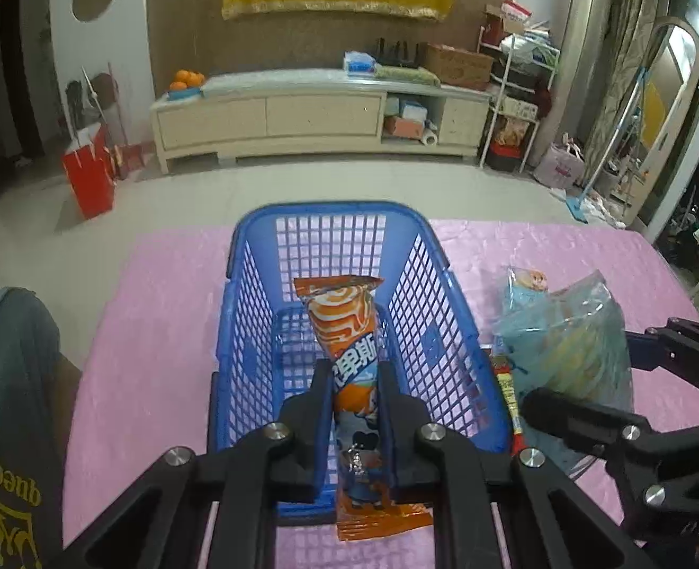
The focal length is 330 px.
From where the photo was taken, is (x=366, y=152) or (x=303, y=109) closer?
(x=303, y=109)

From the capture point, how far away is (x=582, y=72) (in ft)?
3.634

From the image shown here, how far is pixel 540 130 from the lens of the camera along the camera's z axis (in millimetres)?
1414

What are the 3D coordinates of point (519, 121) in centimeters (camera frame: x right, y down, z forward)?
(88.2, -84.5, 136.8)

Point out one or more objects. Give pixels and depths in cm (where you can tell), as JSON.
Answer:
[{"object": "red bag", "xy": [89, 177], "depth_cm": 97.3}, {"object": "blue basket", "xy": [253, 299]}, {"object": "long low cabinet", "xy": [316, 114], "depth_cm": 129.2}, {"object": "orange snack pack", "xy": [348, 336], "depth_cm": 11.3}]

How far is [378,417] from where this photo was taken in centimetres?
9.8

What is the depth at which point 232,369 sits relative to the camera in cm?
19.2

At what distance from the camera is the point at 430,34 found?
129.8cm

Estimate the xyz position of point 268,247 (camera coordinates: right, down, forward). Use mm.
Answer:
(-76, -34, 298)

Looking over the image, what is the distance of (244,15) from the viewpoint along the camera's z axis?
1097 mm

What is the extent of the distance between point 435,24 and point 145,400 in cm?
188.9

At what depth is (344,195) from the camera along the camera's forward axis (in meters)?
1.261

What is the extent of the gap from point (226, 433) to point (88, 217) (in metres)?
1.475

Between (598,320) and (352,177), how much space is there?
4.396ft

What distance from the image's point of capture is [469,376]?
19.6 cm

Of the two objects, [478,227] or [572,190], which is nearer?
[478,227]

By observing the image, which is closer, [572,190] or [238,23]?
[238,23]

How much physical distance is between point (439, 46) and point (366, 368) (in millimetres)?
1690
